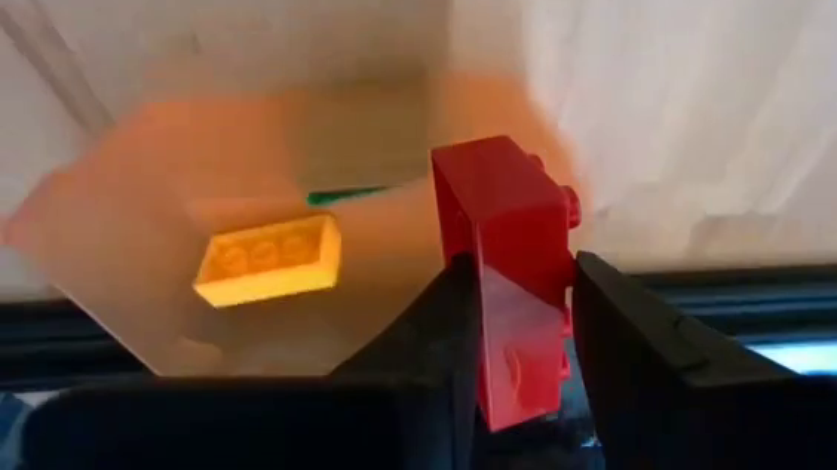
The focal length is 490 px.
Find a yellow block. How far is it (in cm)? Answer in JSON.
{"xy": [272, 261], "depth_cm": 22.6}
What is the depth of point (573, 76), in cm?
20.0
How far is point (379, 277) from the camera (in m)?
0.281
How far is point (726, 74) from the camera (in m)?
0.206
